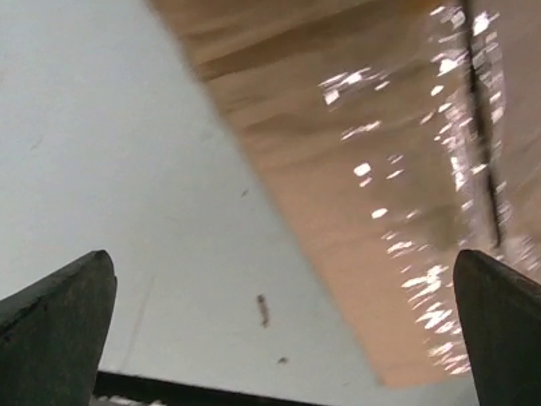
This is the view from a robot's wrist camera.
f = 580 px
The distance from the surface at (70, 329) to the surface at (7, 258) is 160 millimetres.
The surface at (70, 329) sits 121 millimetres from the camera.
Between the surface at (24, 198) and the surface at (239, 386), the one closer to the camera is the surface at (24, 198).
